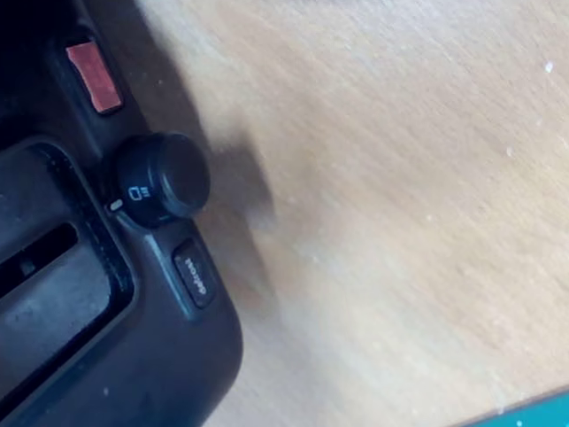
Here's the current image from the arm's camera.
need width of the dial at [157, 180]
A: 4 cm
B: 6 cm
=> A
